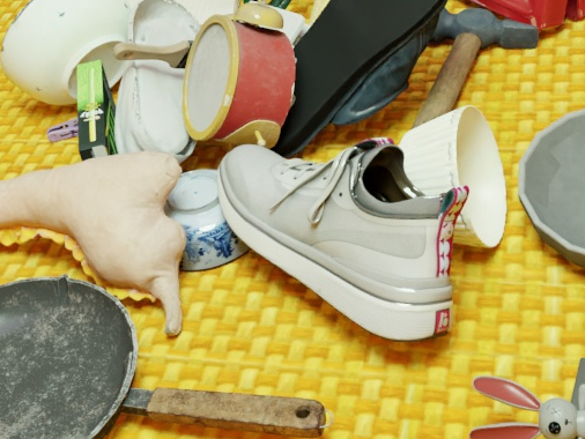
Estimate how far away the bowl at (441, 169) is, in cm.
87.1
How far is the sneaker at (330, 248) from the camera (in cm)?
84.5
